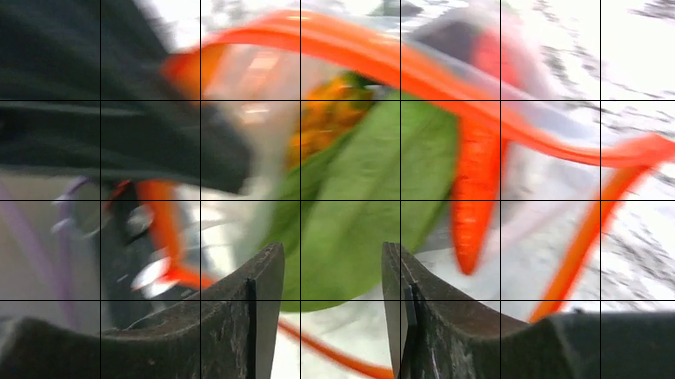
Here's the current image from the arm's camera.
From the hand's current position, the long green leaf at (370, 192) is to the right.
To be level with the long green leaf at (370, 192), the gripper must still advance 7 cm.
